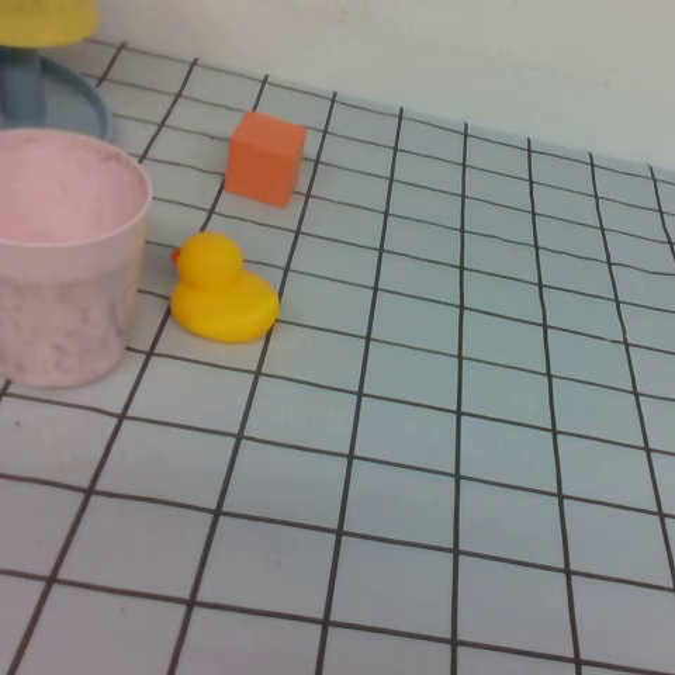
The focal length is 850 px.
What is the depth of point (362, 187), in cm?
46.9
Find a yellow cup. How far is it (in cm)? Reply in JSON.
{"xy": [35, 24], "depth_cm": 38.1}
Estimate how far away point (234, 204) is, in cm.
42.5
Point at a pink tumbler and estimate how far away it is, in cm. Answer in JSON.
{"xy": [73, 193], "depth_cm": 32.3}
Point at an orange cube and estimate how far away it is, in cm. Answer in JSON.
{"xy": [267, 144], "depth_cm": 41.5}
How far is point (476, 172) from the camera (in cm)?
51.2
